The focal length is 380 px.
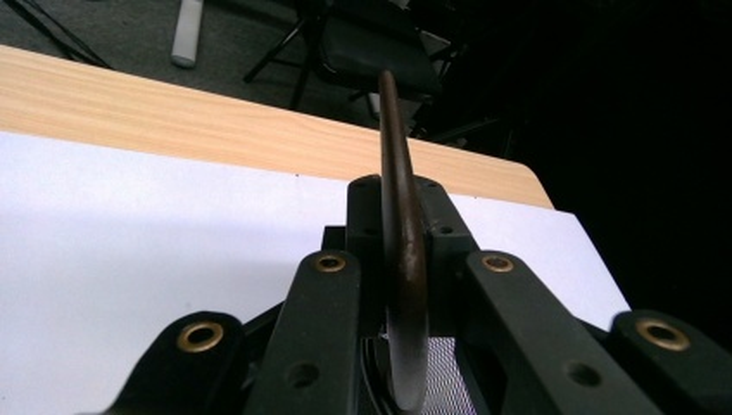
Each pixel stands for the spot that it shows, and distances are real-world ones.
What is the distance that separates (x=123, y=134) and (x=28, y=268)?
12.3cm

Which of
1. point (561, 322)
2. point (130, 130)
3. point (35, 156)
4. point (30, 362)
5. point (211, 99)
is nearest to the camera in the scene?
point (561, 322)

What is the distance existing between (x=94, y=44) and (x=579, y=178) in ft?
5.145

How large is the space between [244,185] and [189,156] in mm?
56

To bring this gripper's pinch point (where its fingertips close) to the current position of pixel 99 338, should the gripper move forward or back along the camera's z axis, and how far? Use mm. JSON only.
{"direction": "forward", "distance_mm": 78}

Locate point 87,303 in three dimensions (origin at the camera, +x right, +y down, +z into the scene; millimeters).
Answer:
(-146, 50, 195)

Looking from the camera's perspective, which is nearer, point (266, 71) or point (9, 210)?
point (9, 210)

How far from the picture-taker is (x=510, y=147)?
4.548ft

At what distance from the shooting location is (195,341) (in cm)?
6.1

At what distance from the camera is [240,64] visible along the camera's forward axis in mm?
1378

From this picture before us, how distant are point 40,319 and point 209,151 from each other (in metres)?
0.164

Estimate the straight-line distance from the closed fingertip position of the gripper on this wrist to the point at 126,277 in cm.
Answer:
17.9

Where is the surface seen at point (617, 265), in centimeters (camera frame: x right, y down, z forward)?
(74.1, 17.0, 109.5)

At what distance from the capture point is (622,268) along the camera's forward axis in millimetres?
1083

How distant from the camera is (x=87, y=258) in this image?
0.677ft

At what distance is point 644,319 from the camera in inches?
2.44

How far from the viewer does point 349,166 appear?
0.377 m

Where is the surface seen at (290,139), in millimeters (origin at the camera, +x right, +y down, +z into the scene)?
(-72, -66, 361)

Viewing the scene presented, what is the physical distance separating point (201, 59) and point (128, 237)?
1276 millimetres

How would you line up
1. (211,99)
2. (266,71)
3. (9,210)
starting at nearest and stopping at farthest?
(9,210), (211,99), (266,71)

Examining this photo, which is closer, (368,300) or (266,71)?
(368,300)

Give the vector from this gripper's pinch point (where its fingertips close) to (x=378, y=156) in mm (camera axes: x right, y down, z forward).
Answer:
(5, -57, 297)

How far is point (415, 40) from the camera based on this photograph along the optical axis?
3.650 feet

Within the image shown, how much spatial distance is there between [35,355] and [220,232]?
0.110 m

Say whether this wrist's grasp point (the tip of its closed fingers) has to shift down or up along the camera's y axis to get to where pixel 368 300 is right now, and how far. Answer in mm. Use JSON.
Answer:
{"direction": "down", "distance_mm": 20}

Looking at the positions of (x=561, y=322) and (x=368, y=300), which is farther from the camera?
(x=368, y=300)

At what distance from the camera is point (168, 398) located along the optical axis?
0.048 meters
